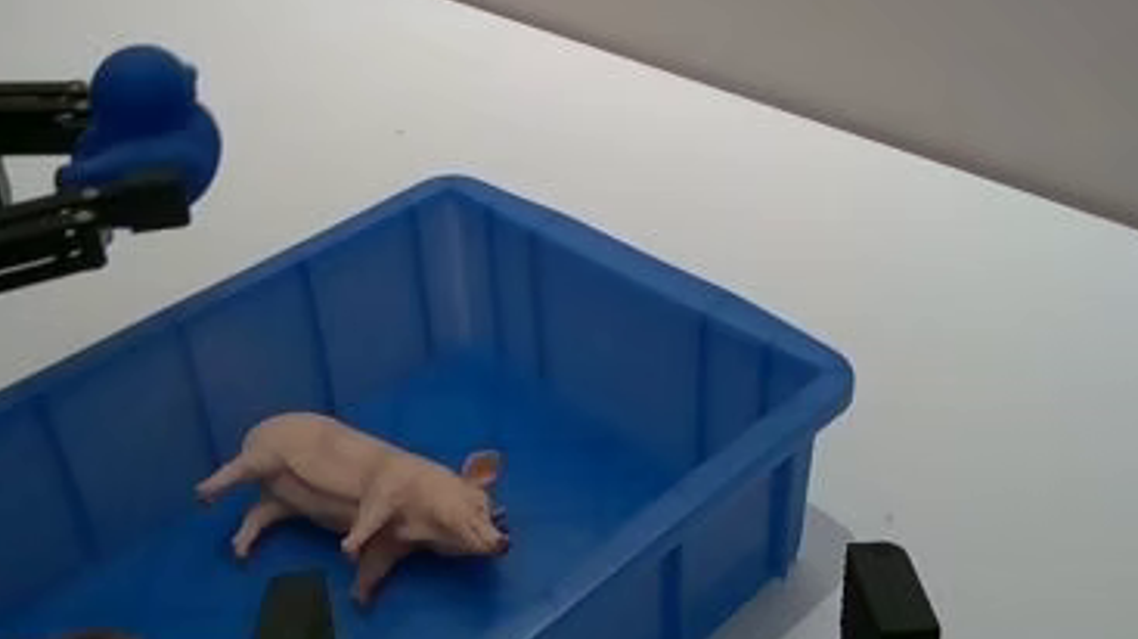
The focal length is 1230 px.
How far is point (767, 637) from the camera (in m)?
0.354
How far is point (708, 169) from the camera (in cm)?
58.4
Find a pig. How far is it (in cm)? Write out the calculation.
Pixel: (395, 504)
Edge pixels: (204, 481), (508, 543)
Size in pixels = √((508 - 204)² + (543 - 481)²) = 310 px
True size ≈ 9.8 cm
Distance from the camera = focal length · true size / size in pixels = 1230 · 9.8 / 310 = 38.9 cm
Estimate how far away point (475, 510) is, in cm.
36.4
